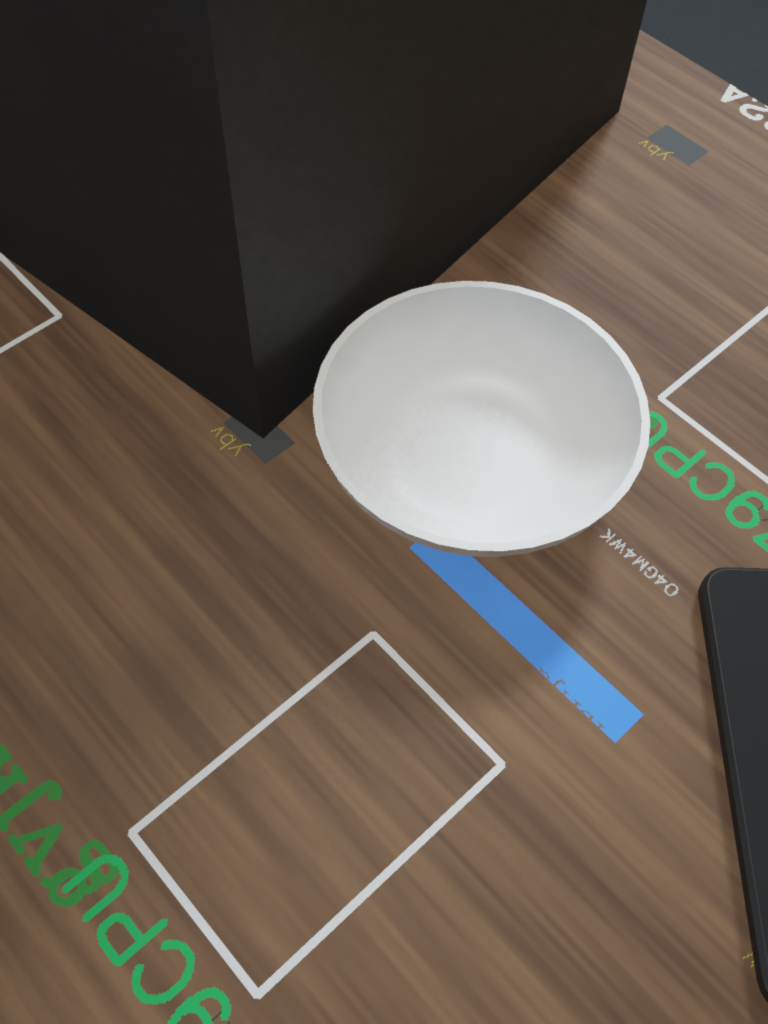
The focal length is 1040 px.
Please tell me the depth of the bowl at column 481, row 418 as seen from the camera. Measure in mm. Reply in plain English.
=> 409 millimeters.
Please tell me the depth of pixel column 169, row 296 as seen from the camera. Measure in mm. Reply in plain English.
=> 375 millimeters.
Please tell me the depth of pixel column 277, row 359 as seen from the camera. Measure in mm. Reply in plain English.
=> 380 millimeters.
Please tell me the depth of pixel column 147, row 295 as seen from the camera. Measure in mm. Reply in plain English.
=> 387 millimeters.
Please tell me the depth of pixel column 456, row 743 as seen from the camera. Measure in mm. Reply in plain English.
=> 344 millimeters.
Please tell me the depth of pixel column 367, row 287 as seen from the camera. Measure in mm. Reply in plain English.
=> 405 millimeters.
